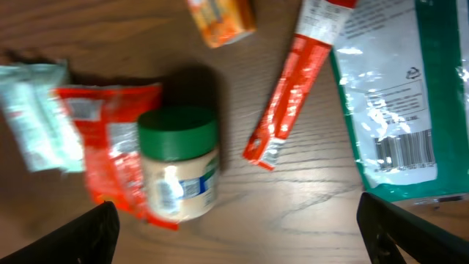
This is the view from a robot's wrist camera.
Prompt: If a scanner swept across the photo starting from its right edge, which would it reach first, the barcode at (404, 150) or the green-lidded jar at (178, 128)?
Response: the barcode

Prompt: In a mirrored copy of this image, which would be further right, the green-lidded jar at (178, 128) or the barcode at (404, 150)?
Response: the green-lidded jar

